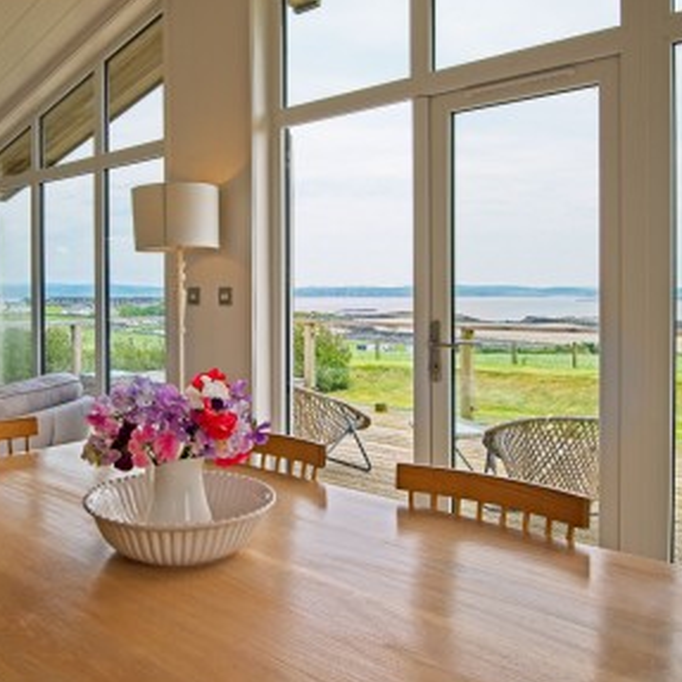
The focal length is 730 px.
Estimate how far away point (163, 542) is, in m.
1.377
